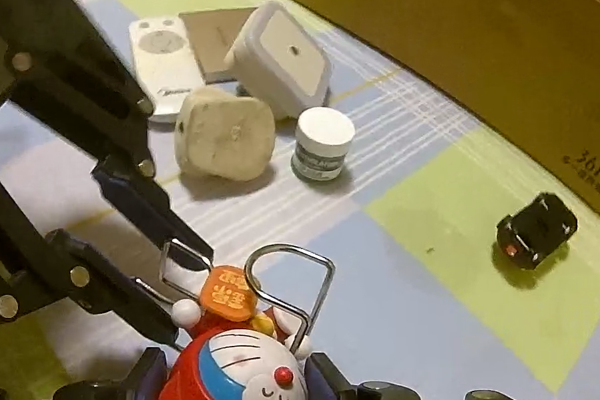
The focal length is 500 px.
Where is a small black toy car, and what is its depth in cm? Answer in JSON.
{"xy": [538, 228], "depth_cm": 24.6}
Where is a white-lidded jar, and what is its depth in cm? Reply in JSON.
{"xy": [324, 131], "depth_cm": 25.6}
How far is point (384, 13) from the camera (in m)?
0.334
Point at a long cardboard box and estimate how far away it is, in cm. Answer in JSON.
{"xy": [520, 14], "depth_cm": 24.9}
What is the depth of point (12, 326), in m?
0.216
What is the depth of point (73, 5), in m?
0.173
